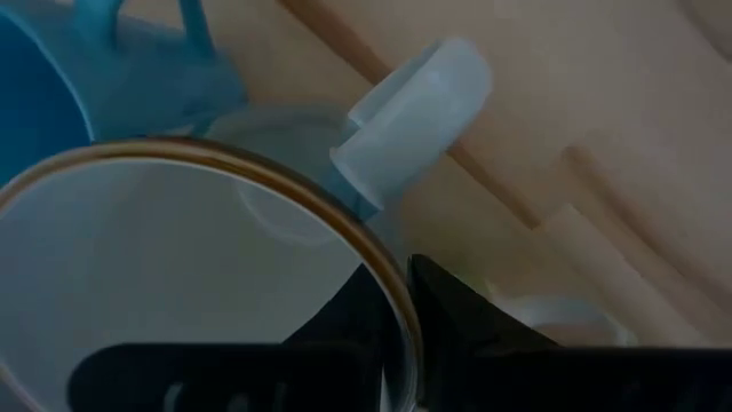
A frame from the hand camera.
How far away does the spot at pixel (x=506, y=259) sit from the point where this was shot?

about 20.9 cm

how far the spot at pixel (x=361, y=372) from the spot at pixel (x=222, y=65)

about 17.6 cm

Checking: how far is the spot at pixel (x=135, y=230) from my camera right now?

about 11.2 cm

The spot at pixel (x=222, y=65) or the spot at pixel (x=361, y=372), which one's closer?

the spot at pixel (x=361, y=372)

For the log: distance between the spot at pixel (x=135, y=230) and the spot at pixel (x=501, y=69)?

about 17.8 cm

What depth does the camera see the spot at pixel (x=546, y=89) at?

about 18.7 cm

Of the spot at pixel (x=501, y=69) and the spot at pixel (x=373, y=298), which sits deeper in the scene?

the spot at pixel (x=501, y=69)

